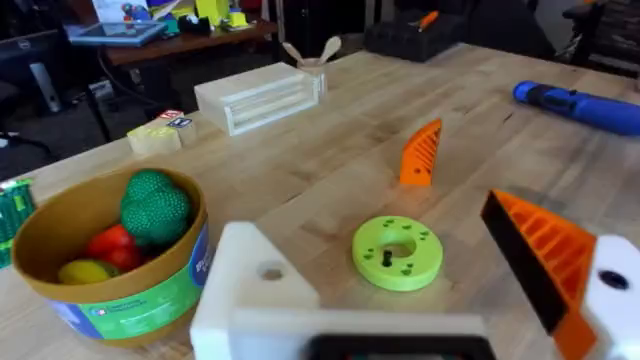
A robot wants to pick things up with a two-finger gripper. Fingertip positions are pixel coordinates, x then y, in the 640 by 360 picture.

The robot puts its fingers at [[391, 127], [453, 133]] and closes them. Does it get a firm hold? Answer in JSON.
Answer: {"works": false, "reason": "misses"}

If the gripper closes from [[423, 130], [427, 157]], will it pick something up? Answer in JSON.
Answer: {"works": true}

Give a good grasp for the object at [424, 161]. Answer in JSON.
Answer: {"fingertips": [[401, 142], [446, 145]]}

